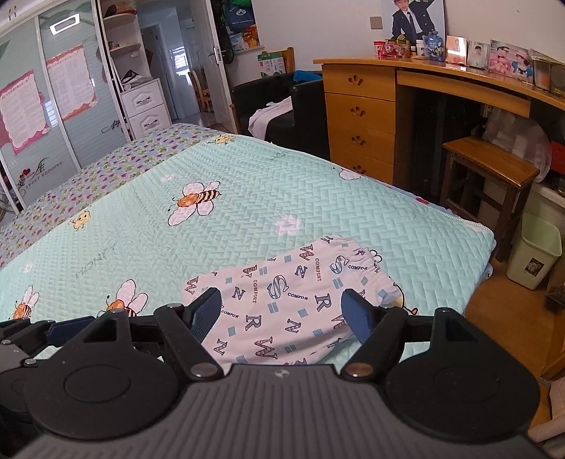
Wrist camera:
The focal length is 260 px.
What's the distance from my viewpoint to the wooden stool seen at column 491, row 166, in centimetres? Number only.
64.2
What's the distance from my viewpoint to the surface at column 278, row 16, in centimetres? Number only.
160.8
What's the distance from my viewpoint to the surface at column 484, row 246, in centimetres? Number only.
32.6
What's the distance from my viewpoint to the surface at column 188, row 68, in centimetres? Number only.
257.8
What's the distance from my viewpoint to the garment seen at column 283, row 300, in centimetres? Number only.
31.5
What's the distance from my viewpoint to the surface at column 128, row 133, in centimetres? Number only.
198.3
